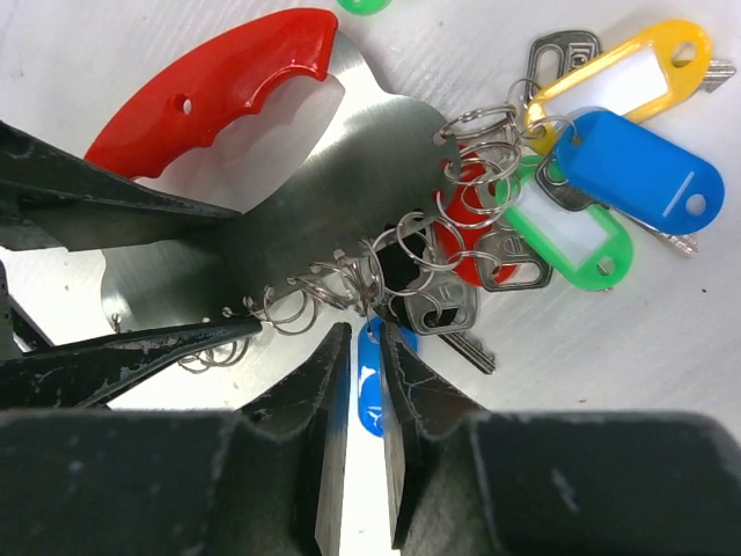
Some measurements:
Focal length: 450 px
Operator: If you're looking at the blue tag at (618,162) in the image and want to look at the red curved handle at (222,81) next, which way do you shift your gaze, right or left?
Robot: left
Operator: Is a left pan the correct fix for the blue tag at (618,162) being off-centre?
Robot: no
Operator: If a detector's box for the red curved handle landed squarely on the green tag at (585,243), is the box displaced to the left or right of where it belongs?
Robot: right
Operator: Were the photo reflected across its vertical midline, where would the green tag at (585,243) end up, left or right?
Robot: left
